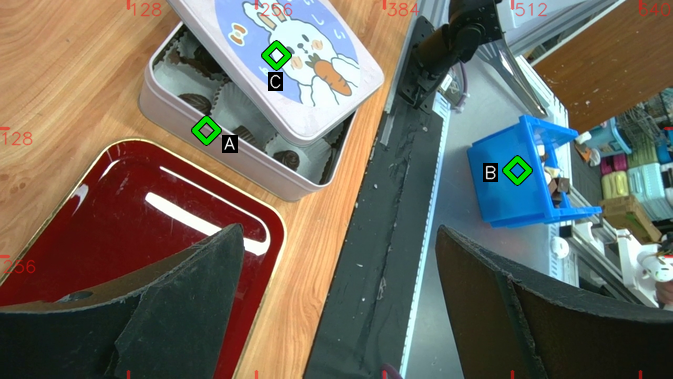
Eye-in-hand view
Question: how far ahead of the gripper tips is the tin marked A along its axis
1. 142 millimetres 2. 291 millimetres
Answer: 1. 142 millimetres

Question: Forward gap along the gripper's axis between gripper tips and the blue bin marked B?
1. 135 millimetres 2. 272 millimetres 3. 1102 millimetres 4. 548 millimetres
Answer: 2. 272 millimetres

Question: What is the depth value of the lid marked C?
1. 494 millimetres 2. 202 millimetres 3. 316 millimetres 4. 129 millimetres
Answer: 3. 316 millimetres

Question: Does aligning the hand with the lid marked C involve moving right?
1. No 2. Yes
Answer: 1. No

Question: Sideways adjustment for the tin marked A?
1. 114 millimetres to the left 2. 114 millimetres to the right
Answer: 1. 114 millimetres to the left

